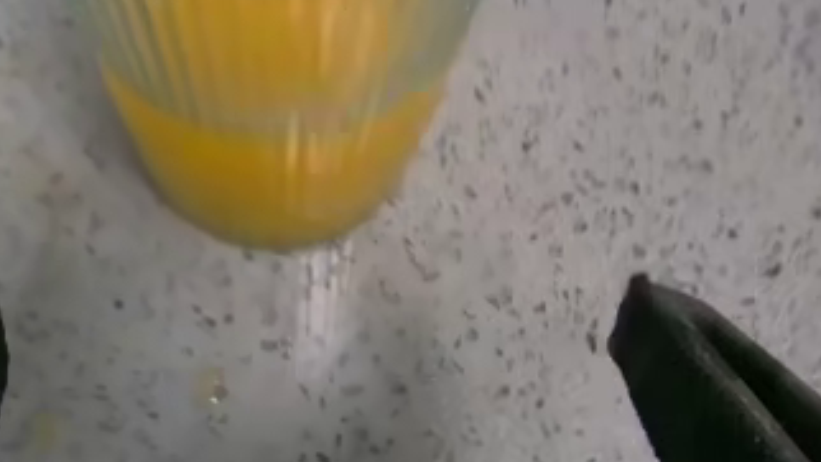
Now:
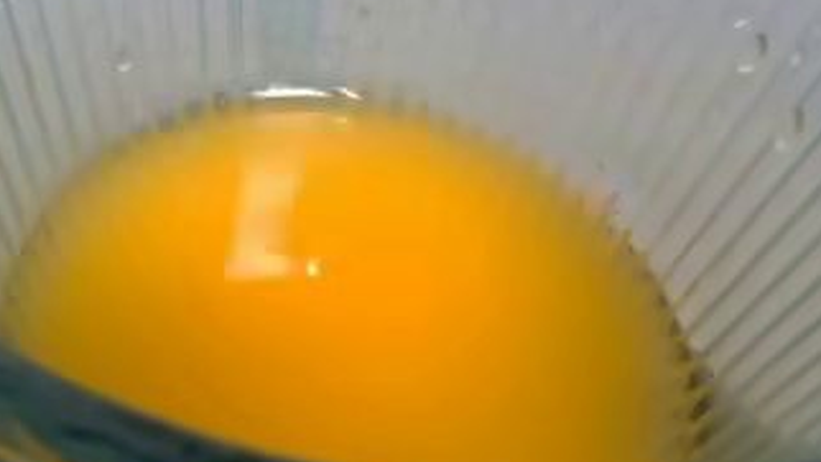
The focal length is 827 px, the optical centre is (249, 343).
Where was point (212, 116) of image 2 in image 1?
out of view
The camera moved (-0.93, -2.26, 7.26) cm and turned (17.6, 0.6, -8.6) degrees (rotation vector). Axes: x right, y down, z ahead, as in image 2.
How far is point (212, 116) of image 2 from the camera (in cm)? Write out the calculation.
Same point in image 1: out of view, so can't triangulate
Estimated depth ≈ 12.3 cm
